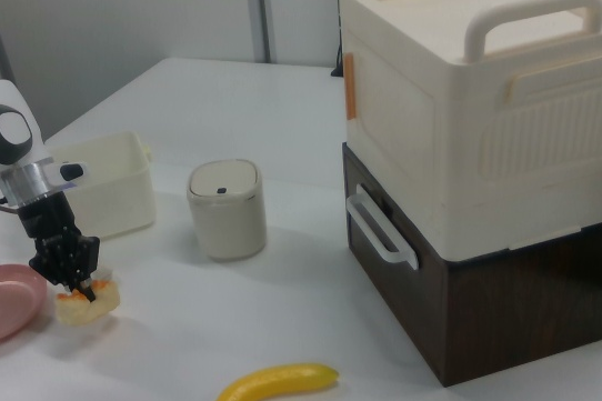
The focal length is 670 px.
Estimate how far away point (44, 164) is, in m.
0.996
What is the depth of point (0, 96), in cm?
96.3
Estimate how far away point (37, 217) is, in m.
0.998
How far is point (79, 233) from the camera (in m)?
1.029
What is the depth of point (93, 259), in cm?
103.7
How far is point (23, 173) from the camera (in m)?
0.981
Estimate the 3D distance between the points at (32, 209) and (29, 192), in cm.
2.6
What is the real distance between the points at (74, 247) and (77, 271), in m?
0.039
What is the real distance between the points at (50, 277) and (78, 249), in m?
0.071
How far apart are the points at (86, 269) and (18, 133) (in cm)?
22.7
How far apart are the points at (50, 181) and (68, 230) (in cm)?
7.8
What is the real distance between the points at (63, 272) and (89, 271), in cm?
4.3
